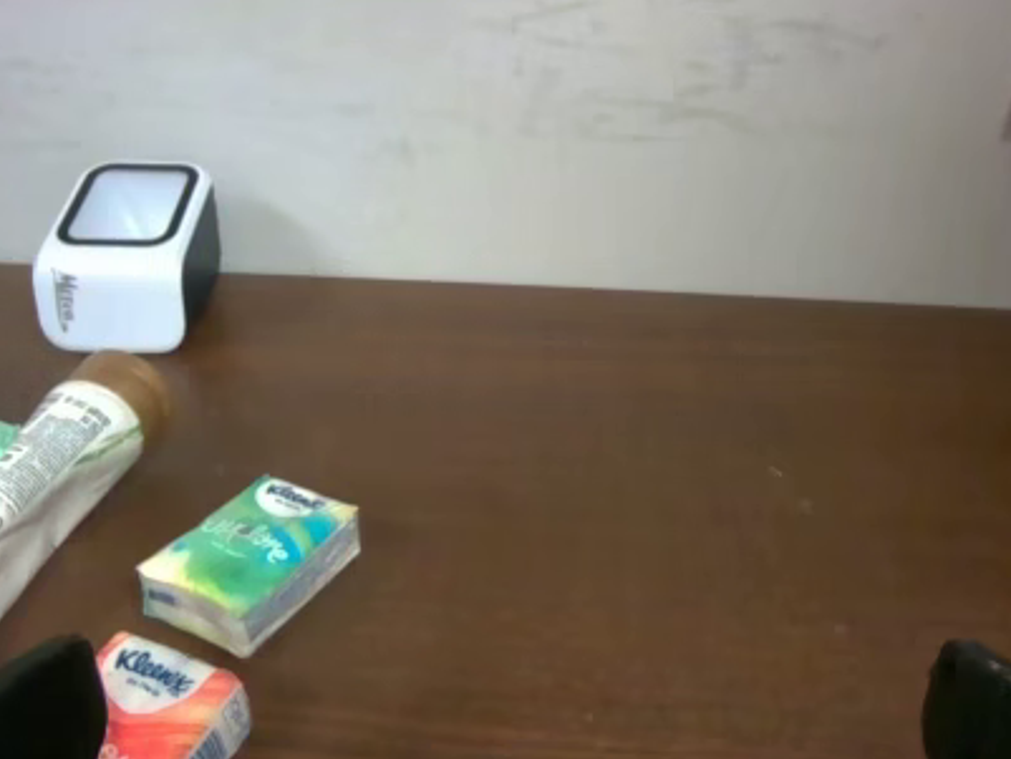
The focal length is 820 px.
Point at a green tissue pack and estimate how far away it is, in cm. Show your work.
Location: (228, 583)
Edge pixels: (177, 626), (319, 494)
Size in pixels = sqrt((319 - 177)**2 + (626 - 494)**2) = 194 px
Real size ~ 7.4 cm
Depth = focal length * real size / size in pixels = 820 * 7.4 / 194 = 31.3 cm
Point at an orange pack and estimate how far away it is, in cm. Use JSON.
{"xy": [177, 702], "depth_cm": 26.3}
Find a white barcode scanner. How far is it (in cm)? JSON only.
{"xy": [127, 260], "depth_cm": 48.9}
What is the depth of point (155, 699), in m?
0.263
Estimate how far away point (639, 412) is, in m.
0.476
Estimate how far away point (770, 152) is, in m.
0.579
